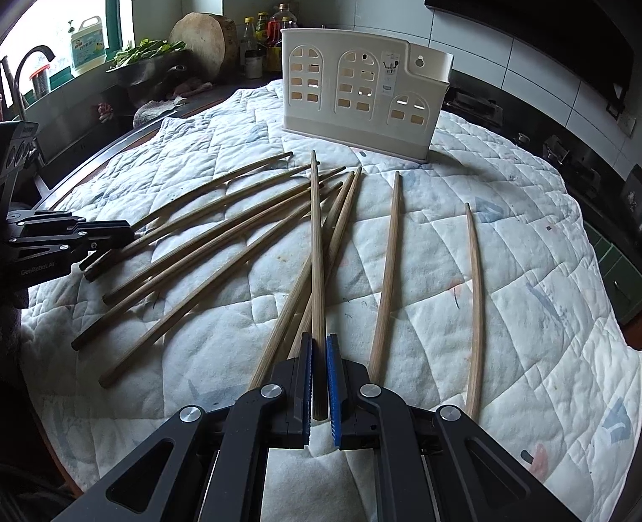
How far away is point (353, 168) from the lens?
0.826 ft

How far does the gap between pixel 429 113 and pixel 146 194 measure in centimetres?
30.8

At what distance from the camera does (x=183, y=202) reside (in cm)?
20.5

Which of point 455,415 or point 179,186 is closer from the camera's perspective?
point 455,415

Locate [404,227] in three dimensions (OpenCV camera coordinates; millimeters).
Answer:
(66, -27, 198)

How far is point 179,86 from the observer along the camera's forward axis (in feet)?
1.900

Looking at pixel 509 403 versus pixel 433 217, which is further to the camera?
pixel 433 217

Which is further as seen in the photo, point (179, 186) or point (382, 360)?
point (179, 186)

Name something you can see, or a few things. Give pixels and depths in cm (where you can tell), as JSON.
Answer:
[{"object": "sink tap", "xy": [19, 74]}, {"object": "round wooden board", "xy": [202, 39]}, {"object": "stove", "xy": [477, 107], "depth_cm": 58.9}, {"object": "paler chopstick", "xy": [316, 241], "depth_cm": 16.9}]

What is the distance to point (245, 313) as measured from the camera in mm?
142

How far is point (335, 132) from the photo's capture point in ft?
0.932

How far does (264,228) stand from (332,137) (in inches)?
6.81

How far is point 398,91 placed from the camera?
0.222 metres

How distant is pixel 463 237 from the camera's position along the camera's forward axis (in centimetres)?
19.7

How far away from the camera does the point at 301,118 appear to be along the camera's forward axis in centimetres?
28.8

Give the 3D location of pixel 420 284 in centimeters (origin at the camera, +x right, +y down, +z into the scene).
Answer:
(6.6, 1.5, 16.3)

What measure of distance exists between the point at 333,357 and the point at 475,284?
0.128 metres

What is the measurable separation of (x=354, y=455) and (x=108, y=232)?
21.4cm
